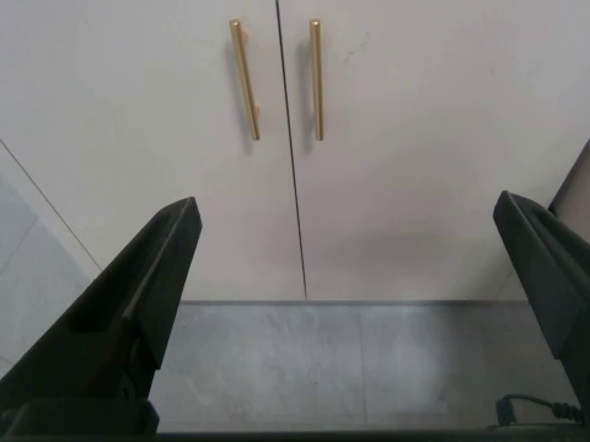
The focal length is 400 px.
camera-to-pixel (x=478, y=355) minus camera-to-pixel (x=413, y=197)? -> 24cm
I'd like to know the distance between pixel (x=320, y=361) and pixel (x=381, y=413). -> 16cm
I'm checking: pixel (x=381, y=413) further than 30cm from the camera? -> Yes
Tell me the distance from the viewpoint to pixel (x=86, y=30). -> 43cm
